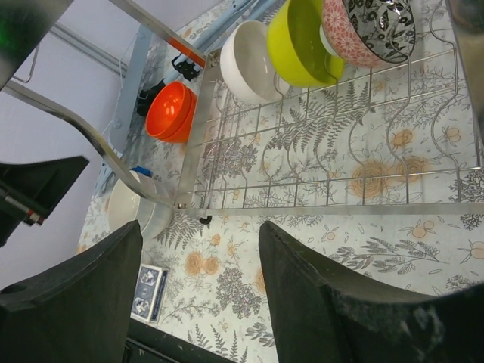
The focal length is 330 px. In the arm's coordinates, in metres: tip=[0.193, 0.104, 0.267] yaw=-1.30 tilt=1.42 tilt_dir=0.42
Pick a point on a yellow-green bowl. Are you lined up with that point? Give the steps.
Yellow-green bowl: at (308, 68)
Spot straight below the gripper: (398, 292)
Offset right in the image ≈ -0.001 m
Offset up in the image ≈ 0.224 m
Image right, in the arm's axes = (cos(yaw), sin(yaw)) = (cos(-1.30), sin(-1.30)) = (0.267, -0.964)
Image up, in the arm's axes = (-sin(yaw), cos(yaw)) = (0.964, 0.267)
Move = offset right × image right + offset up × image up = -0.001 × (0.267, -0.964) + 0.224 × (0.964, 0.267) = (0.216, 0.061) m
New position = tip + move = (0.193, 0.104) + (0.216, 0.061) = (0.409, 0.165) m
Distance to move = √(0.216² + 0.061²) = 0.224 m
Lined up (within 0.02 m)? 0.224 ≥ 0.02, so no
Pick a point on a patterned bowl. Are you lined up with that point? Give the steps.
Patterned bowl: at (368, 26)
Spot straight below the gripper: (398, 292)
Offset right in the image ≈ 0.061 m, after correcting for the viewing angle (in raw pixels, the point is left of the landing spot)
Offset up in the image ≈ 0.269 m
Image right, in the arm's axes = (cos(yaw), sin(yaw)) = (cos(-1.30), sin(-1.30)) = (0.267, -0.964)
Image up, in the arm's axes = (-sin(yaw), cos(yaw)) = (0.964, 0.267)
Move = offset right × image right + offset up × image up = 0.061 × (0.267, -0.964) + 0.269 × (0.964, 0.267) = (0.276, 0.013) m
New position = tip + move = (0.193, 0.104) + (0.276, 0.013) = (0.469, 0.117) m
Distance to move = √(0.276² + 0.013²) = 0.276 m
Lined up (within 0.02 m)? 0.276 ≥ 0.02, so no
